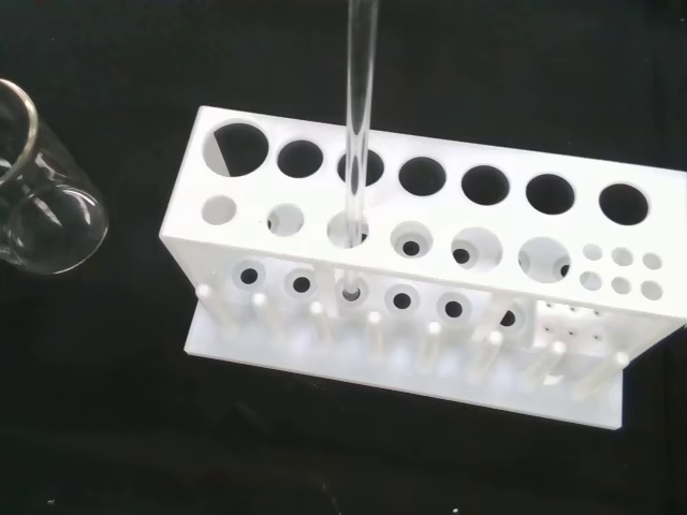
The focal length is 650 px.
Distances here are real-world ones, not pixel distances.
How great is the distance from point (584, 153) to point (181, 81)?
0.257 metres

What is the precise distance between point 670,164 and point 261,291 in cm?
25.4

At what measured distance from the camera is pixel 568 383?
0.339 meters

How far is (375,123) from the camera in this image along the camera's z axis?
411 mm

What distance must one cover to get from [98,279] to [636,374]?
0.298 meters

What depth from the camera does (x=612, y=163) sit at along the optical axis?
0.297 meters

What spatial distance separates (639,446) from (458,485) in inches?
3.68

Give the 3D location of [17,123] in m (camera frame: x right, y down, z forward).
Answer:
(-0.163, -0.067, 0.328)

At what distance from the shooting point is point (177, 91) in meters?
0.423

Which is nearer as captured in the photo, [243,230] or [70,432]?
[243,230]

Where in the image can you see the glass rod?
[356,140]

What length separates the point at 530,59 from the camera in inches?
16.83

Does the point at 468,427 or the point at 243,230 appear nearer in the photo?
the point at 243,230

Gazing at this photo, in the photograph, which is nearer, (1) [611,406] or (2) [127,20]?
(1) [611,406]

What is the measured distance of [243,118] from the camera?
0.311 metres

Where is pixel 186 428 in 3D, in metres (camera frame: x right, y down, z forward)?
(-0.083, 0.088, 0.341)

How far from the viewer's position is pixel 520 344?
13.74 inches

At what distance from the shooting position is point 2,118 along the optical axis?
32.9 cm
